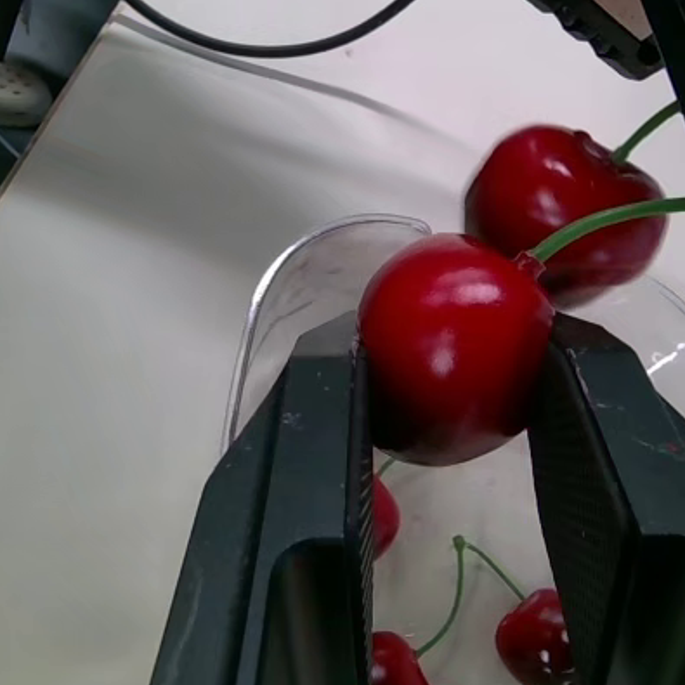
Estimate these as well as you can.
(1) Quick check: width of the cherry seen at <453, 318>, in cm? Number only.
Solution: 2.2
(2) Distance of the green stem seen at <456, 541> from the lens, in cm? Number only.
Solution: 23.6
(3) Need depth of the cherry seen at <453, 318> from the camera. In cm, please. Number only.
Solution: 8.0
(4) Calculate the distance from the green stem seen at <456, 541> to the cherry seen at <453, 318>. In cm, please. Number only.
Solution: 17.9
